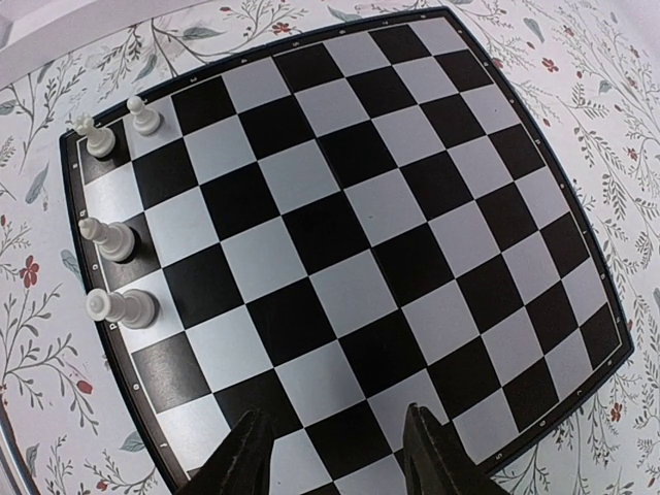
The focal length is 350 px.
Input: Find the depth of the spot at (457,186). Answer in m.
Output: 0.176
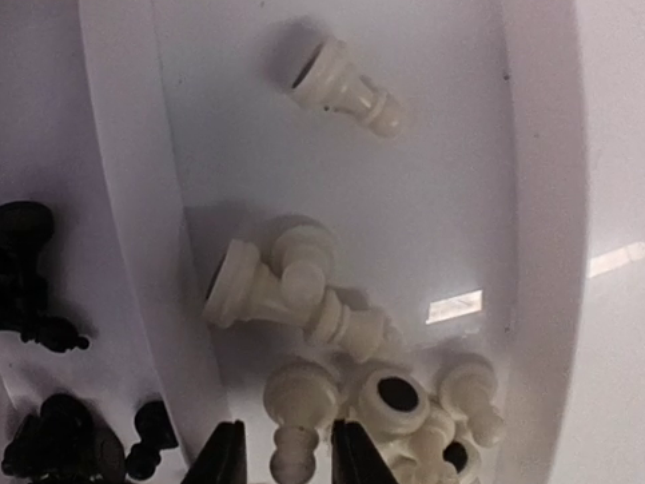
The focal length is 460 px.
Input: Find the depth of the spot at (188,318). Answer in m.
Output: 0.099
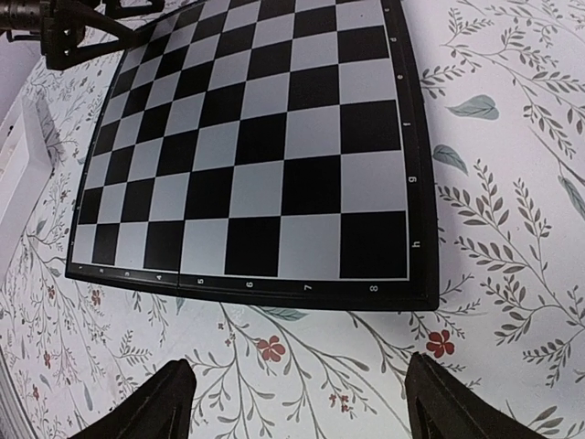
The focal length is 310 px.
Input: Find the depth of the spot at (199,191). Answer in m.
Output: 0.184
